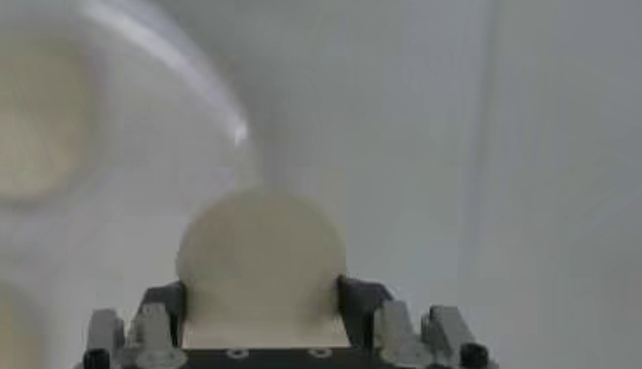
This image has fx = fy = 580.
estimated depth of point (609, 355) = 50.9 cm
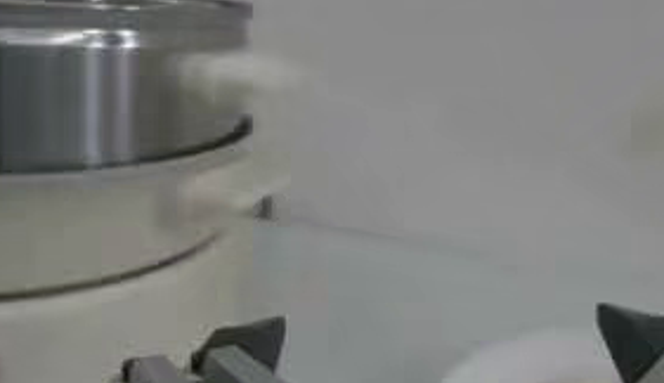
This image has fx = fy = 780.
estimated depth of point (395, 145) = 71.3 cm
